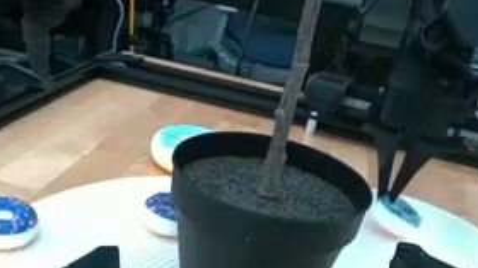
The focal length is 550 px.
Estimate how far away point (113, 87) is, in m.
0.76
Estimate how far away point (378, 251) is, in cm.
43.4
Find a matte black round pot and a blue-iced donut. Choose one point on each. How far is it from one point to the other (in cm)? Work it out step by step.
Matte black round pot: pixel (256, 256), depth ≈ 30.0 cm
Blue-iced donut: pixel (2, 219), depth ≈ 38.8 cm
Gap in the image plane ≈ 17.1 cm
Depth gap = 38.8 − 30.0 = 8.8 cm
Distance = √(gap in the image plane² + depth gap²) = √(17.1² + 8.8²) = 19.2 cm
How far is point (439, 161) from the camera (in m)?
0.72
